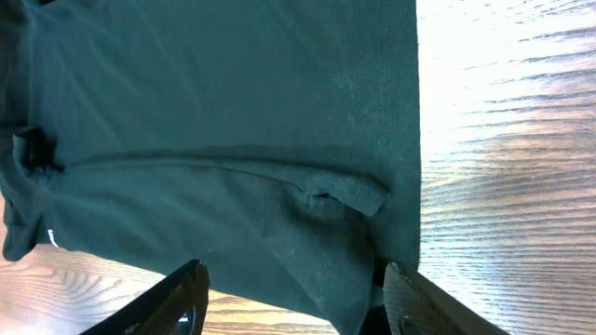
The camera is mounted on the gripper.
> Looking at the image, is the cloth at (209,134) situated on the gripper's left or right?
Left.
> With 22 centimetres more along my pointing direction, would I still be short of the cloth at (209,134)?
No.
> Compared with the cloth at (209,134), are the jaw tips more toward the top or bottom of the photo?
Bottom.
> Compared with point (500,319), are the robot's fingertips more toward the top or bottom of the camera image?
Top.
